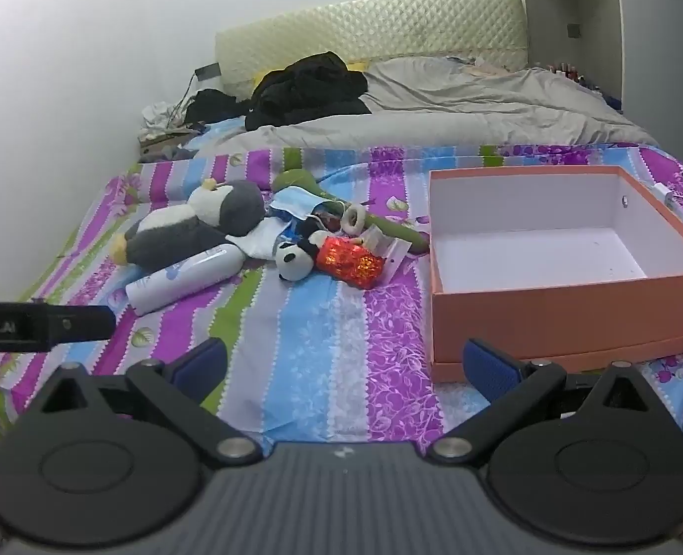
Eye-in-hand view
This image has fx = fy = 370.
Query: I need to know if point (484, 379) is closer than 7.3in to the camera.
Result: yep
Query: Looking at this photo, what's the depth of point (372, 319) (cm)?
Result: 47.2cm
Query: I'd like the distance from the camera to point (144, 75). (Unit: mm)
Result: 1717mm
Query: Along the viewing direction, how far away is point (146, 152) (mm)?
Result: 1781mm
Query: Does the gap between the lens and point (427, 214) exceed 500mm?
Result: yep
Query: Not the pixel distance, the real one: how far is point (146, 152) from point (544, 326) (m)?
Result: 2.091m
